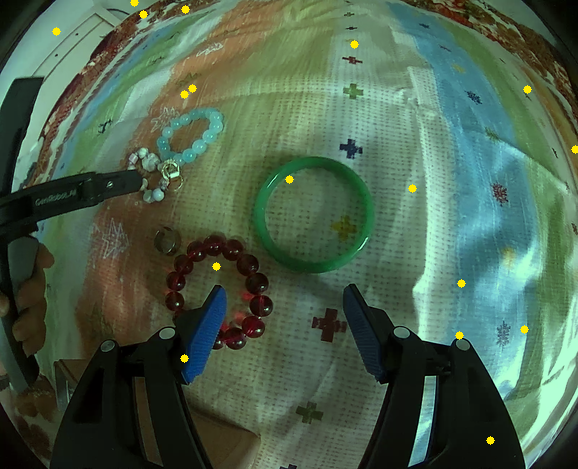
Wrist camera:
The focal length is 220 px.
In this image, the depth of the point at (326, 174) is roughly 14 centimeters.
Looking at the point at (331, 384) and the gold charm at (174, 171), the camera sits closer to the point at (331, 384).
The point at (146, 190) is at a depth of 16 centimeters.
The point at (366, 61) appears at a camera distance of 16 centimeters.
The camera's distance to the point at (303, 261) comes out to 13 centimeters.
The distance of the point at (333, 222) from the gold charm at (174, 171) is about 13 centimeters.
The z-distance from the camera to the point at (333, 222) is 13 centimeters.
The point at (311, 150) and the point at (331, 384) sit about 15 centimeters from each other.
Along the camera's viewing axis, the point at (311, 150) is 15 centimeters out.
